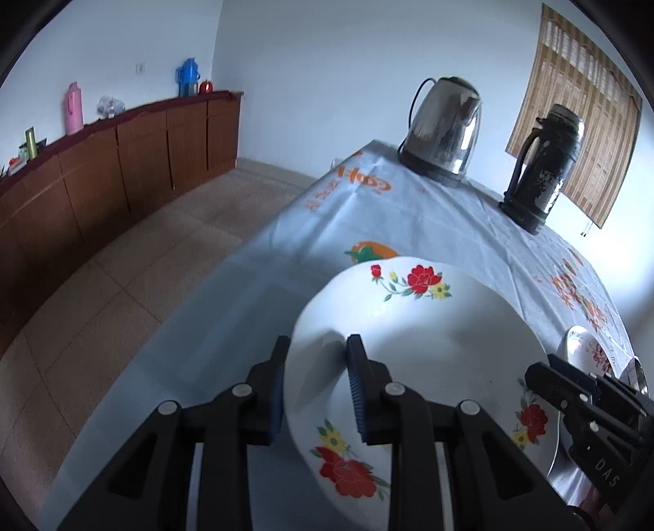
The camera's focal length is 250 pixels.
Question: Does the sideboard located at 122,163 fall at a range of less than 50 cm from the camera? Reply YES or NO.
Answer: NO.

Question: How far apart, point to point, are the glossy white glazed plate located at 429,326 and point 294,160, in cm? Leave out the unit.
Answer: 208.7

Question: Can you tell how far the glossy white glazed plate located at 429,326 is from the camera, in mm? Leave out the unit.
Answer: 159

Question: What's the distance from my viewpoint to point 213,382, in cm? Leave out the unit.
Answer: 12.0

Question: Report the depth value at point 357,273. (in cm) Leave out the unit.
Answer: 14.8

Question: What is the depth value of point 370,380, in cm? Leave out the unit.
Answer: 8.5

